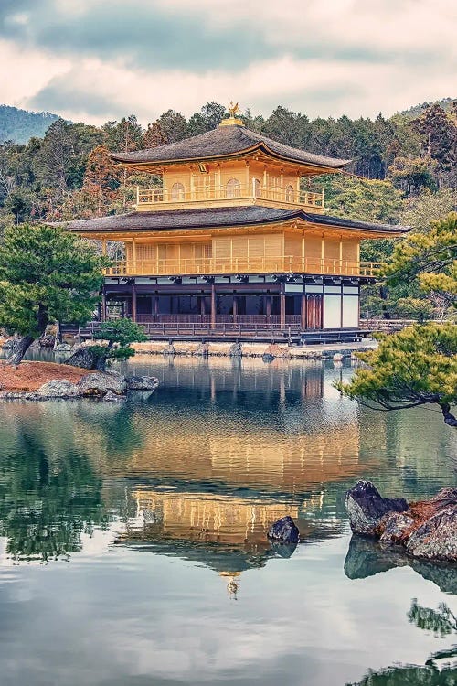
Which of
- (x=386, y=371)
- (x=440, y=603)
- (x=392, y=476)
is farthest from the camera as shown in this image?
(x=392, y=476)

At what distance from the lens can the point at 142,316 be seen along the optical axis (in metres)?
61.5

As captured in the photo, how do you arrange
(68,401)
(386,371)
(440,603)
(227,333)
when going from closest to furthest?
(440,603) < (386,371) < (68,401) < (227,333)

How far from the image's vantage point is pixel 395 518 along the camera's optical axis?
17.4 meters

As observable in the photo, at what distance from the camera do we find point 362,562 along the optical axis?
1628 cm

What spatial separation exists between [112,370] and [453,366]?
26.9 meters

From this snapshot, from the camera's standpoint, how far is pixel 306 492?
20.7 metres

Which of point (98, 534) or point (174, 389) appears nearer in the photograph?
point (98, 534)

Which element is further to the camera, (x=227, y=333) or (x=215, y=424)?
(x=227, y=333)

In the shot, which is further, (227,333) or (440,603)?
(227,333)

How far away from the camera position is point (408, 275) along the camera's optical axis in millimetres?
18938

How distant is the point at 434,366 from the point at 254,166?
45.5 metres

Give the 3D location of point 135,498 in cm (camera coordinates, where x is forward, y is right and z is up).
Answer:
(2034, -182, -303)

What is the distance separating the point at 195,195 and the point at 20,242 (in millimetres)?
28124

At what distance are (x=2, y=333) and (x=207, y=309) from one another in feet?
41.2

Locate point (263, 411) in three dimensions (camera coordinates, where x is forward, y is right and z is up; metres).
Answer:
(32.62, 1.10, -2.14)

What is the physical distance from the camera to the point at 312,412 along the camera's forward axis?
107 feet

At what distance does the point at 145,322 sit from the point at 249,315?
6.65 meters

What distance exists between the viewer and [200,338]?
56812 mm

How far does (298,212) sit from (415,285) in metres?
12.5

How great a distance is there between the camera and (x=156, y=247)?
62812mm

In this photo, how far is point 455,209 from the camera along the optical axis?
2847 inches

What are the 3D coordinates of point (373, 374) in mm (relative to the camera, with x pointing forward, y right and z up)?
(17812, 2484, -541)
